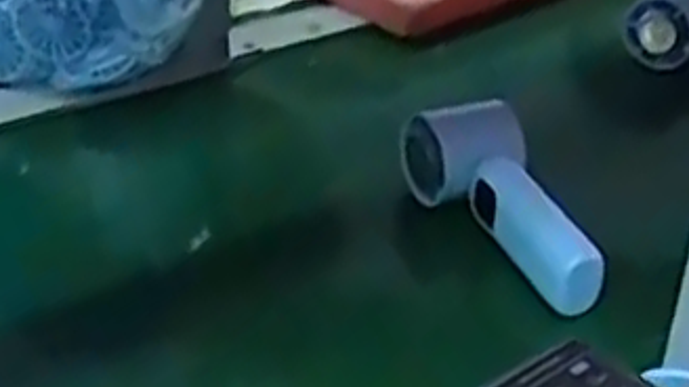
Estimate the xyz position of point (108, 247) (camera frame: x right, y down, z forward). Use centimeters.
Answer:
(-17.2, 3.9, 86.6)

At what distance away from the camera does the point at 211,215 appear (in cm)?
90.7

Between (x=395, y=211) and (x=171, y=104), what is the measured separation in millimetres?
209

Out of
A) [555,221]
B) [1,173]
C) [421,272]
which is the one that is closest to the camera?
[555,221]

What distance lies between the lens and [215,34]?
2.603 feet

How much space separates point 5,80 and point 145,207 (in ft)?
0.524

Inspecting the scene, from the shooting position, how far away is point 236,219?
91.8 cm

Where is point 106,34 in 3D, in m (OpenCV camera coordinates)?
(-0.154, -0.102, 0.761)

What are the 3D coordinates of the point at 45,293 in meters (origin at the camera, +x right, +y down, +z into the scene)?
(-0.211, 0.070, 0.840)

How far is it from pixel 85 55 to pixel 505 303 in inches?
12.31

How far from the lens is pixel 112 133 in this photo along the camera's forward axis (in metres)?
0.841

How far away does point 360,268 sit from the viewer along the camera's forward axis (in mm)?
749

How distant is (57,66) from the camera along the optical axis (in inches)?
29.42

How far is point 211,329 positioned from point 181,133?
159 millimetres

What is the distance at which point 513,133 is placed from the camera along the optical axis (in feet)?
2.162

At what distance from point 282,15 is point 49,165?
0.660 ft

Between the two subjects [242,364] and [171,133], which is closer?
[242,364]

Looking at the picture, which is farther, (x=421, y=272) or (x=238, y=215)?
(x=238, y=215)

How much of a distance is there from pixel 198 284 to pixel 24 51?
193 mm

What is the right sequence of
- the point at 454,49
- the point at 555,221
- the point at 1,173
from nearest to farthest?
the point at 555,221 < the point at 1,173 < the point at 454,49

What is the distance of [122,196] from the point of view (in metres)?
0.861

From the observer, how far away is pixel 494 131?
660 mm
